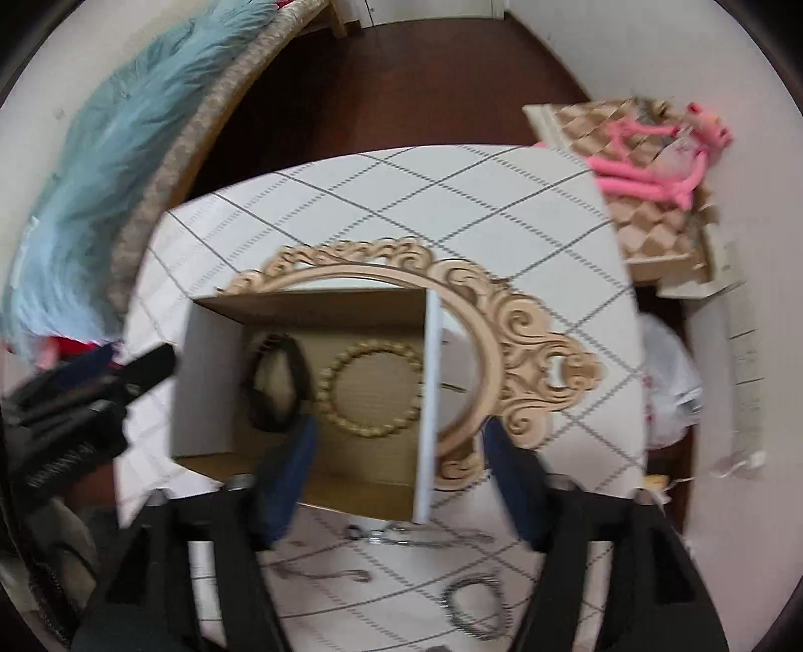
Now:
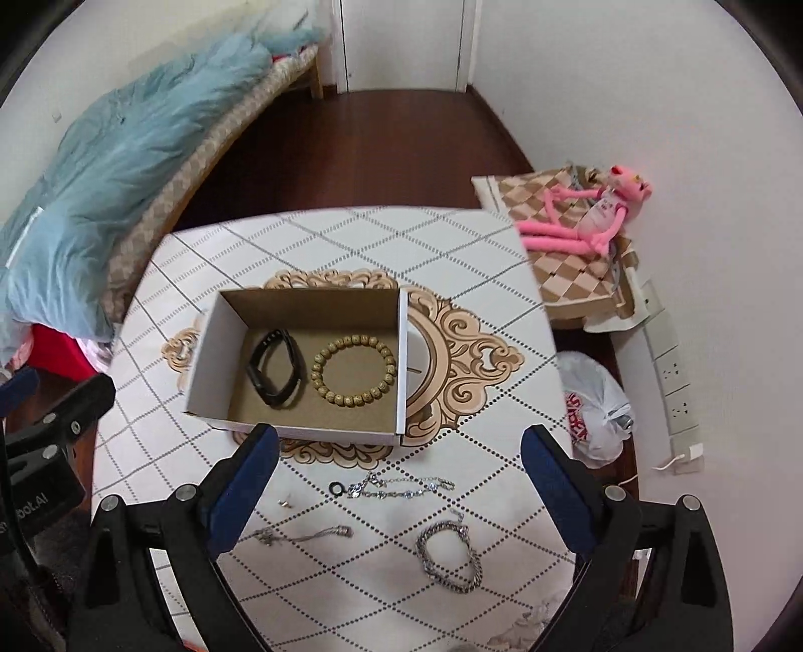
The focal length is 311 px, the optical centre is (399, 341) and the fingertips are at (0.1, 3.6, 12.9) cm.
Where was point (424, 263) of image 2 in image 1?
[471, 225]
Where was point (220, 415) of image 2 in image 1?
[218, 442]
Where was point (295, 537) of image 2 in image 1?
[310, 574]
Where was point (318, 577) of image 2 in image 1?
[335, 612]
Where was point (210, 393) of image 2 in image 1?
[200, 424]
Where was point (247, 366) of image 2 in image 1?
[242, 383]
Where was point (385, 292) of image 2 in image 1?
[403, 293]
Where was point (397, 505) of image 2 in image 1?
[424, 555]
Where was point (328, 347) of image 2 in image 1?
[340, 357]
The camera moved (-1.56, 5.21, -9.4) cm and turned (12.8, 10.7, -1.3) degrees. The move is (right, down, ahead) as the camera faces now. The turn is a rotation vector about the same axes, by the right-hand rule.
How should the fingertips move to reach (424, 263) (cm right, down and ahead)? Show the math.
In image 1: (471, 225)
Lens distortion: too large to triangulate
Depth ≈ 35.6 cm
Right of the camera ≈ 3.0 cm
Down from the camera ≈ -9.1 cm
Offset = (right, down, depth) - fingertips = (3.0, -9.1, 35.6) - (0.1, 3.6, 12.9) = (2.9, -12.7, 22.7) cm
Between the fingers? no
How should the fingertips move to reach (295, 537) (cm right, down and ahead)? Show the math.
In image 1: (310, 574)
Lens distortion: too large to triangulate
Depth ≈ 22.5 cm
Right of the camera ≈ -9.3 cm
Down from the camera ≈ 17.5 cm
Offset = (right, down, depth) - fingertips = (-9.3, 17.5, 22.5) - (0.1, 3.6, 12.9) = (-9.4, 13.9, 9.6) cm
Between the fingers? no
